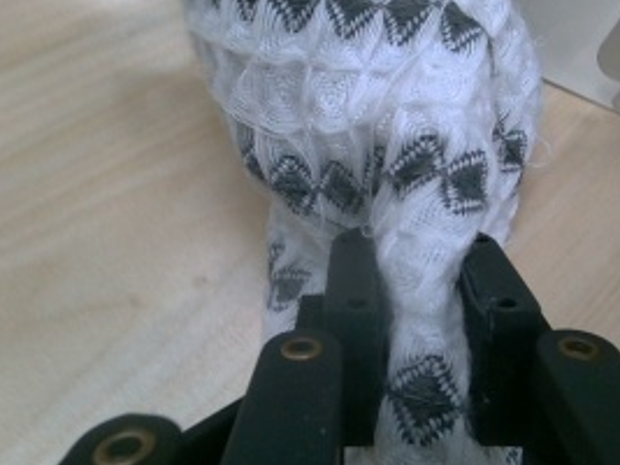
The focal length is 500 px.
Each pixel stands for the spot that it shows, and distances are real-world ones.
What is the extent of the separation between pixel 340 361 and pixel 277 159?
4.2 cm

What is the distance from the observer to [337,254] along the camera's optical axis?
0.090 meters

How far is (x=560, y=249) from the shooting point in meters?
0.136

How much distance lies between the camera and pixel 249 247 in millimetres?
126

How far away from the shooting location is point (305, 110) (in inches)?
3.51

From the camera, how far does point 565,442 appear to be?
0.058 metres

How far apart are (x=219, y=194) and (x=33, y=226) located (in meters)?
0.045

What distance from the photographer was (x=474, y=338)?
76 millimetres

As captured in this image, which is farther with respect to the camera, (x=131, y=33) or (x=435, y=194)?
(x=131, y=33)

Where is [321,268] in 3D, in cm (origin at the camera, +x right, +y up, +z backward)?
(0.3, -0.8, -10.7)

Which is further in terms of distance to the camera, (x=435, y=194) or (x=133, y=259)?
(x=133, y=259)

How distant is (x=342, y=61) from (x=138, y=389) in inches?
3.22

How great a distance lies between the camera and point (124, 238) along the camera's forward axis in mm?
129

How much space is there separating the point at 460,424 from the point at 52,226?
10.6 centimetres

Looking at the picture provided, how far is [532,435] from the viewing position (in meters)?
0.072

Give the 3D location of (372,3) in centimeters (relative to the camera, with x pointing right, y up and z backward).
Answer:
(1.1, 3.9, -8.4)

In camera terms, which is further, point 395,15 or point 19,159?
point 19,159

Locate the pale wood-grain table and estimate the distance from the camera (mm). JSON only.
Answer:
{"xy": [17, 226], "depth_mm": 129}
